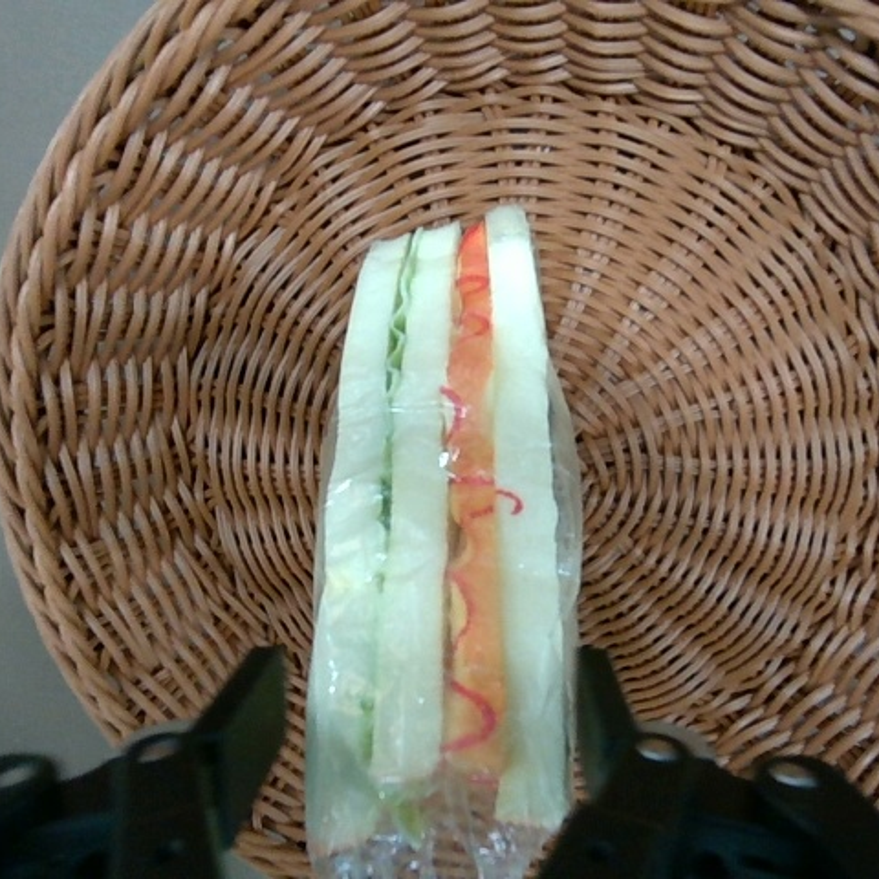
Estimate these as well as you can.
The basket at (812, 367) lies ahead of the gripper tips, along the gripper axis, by 57 millimetres.
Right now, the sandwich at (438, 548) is 40 millimetres from the gripper tips.
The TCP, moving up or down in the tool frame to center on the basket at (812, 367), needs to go 68 millimetres up.
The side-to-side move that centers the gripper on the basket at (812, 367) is 109 millimetres right.
